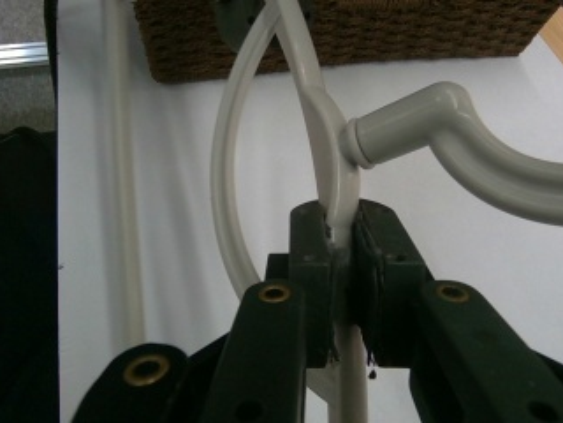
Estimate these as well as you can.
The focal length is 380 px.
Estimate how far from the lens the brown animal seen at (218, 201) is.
I can't tell, because I don't see any brown animal.
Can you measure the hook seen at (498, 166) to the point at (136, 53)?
0.347 metres
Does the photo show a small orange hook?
No
